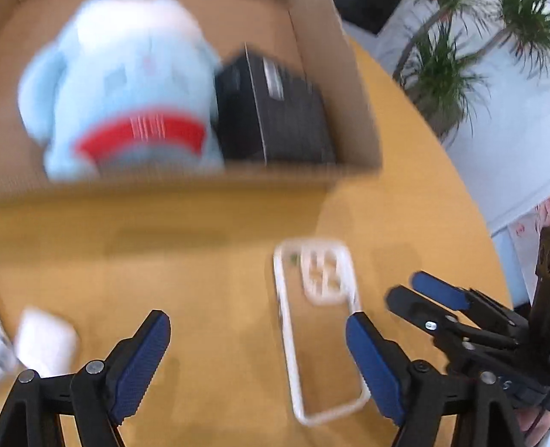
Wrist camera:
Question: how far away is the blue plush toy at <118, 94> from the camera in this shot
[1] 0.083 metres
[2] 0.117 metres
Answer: 2

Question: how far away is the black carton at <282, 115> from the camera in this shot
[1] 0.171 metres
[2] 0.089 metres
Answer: 1

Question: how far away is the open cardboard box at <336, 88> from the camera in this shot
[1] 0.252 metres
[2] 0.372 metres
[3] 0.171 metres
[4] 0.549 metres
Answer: 1

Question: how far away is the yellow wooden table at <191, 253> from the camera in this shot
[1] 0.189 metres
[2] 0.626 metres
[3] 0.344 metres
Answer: 1

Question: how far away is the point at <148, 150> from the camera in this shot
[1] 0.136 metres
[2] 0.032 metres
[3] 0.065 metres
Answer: 1

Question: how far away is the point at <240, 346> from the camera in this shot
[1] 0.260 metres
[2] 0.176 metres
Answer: 2

